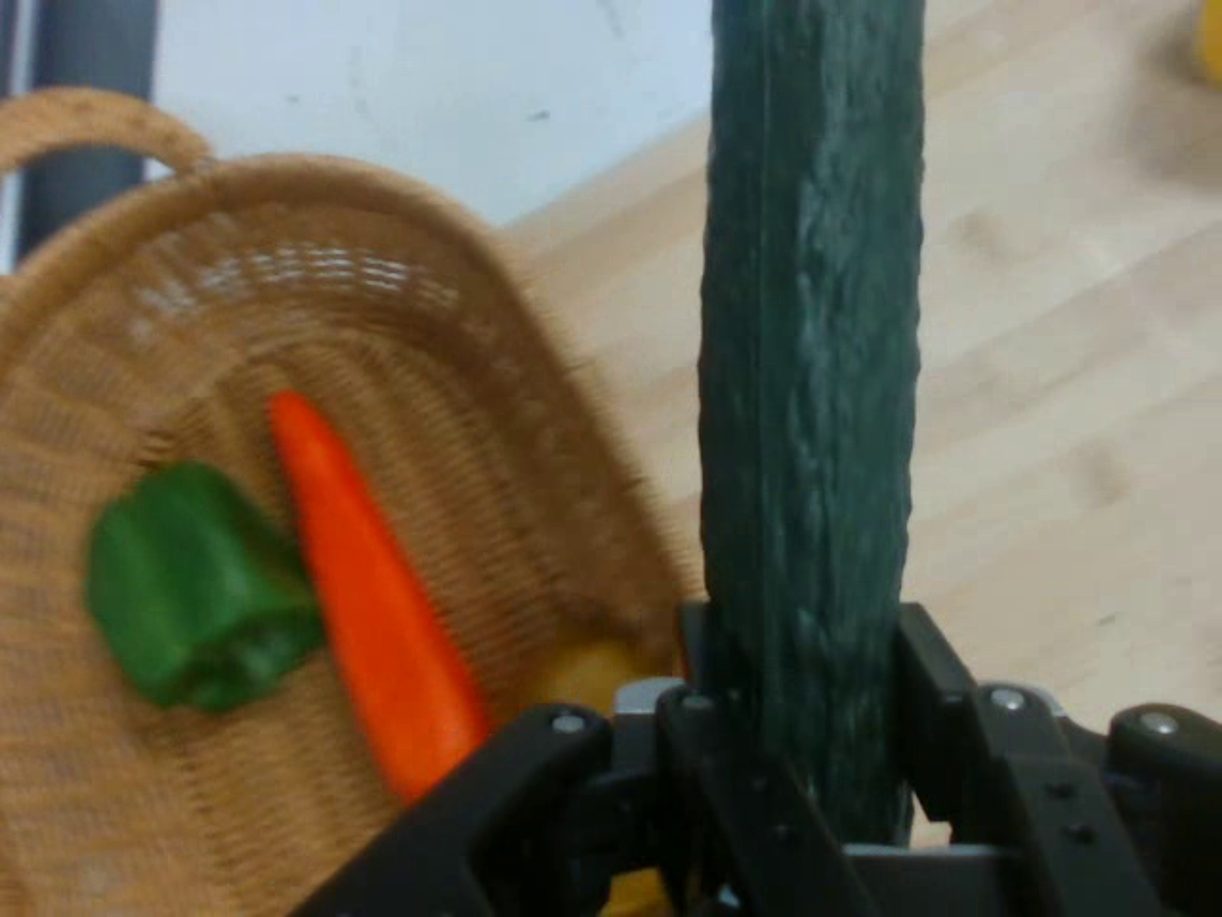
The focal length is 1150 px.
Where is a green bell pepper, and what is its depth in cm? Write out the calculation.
Position in the image: (201, 602)
Edge pixels: (136, 488), (260, 694)
Apparent span = √((260 − 136)² + (694 − 488)²) = 240 px
True span ≈ 8.6 cm
Depth = focal length × true span / apparent span = 1150 × 8.6 / 240 = 41.2 cm
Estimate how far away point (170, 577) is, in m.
0.396
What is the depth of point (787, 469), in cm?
14.9
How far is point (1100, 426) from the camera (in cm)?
41.1
